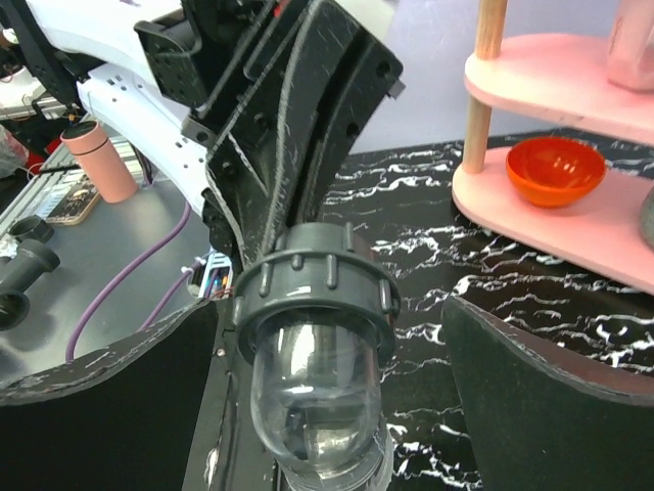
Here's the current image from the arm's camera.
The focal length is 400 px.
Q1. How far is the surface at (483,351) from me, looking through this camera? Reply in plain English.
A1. The camera is separated from the surface at (483,351) by 103 millimeters.

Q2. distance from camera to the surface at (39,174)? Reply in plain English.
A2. The z-distance from the camera to the surface at (39,174) is 851 millimeters.

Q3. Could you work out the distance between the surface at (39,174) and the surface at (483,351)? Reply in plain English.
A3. The actual distance between the surface at (39,174) and the surface at (483,351) is close to 1020 millimeters.

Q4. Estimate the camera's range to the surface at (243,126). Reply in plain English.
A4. The surface at (243,126) is at a depth of 193 millimeters.

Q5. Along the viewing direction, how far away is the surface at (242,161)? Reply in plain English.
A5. Measured from the camera, the surface at (242,161) is 192 millimeters away.

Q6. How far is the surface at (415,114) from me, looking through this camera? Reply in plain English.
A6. Along the camera's viewing axis, the surface at (415,114) is 707 millimeters out.

